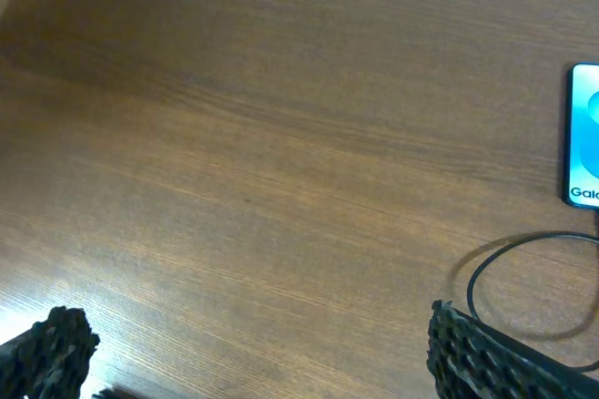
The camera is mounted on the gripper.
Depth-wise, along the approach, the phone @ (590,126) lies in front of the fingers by 0.283 m.
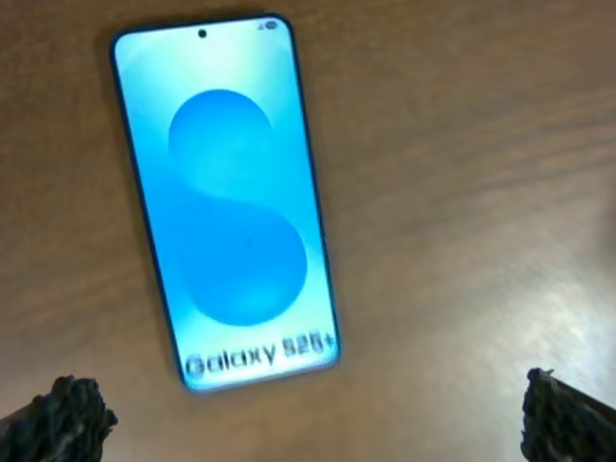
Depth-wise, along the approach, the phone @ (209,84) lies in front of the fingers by 0.124 m.
